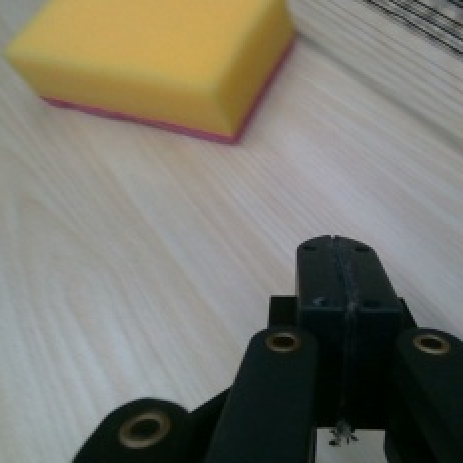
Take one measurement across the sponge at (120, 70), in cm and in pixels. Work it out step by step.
Physical size ~ 11.5 cm
Edge pixels: (18, 70), (276, 70)
Size in the image = 276 - 18 = 258 px
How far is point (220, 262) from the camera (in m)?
0.155
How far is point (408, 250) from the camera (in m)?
0.145
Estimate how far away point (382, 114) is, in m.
0.175
